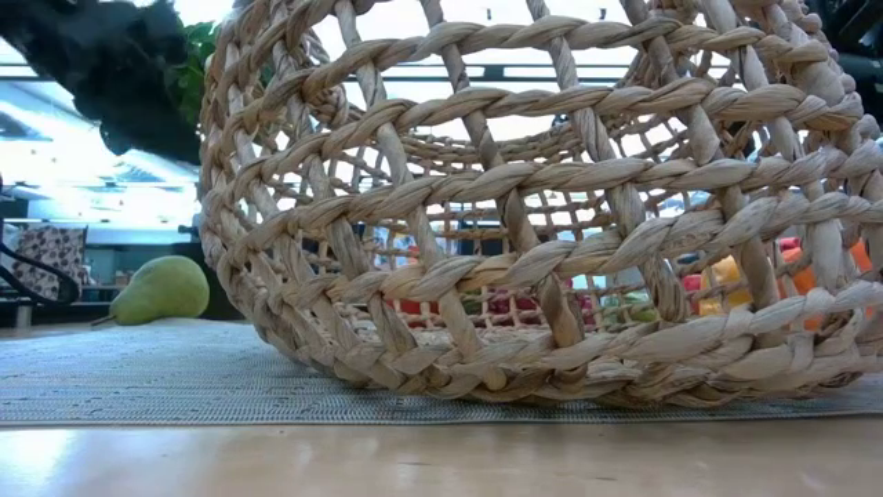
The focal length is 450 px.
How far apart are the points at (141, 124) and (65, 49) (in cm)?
7.4
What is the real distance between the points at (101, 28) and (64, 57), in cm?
3.2
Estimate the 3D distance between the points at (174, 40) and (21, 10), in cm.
10.2
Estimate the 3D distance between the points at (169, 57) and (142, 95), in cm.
7.7
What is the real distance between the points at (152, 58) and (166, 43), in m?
0.02
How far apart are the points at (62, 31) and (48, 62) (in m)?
0.08
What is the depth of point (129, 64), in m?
0.35
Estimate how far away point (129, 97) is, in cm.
36.2
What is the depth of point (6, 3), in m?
0.34
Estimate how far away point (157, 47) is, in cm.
40.4
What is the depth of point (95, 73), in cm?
34.5
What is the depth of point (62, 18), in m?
0.35
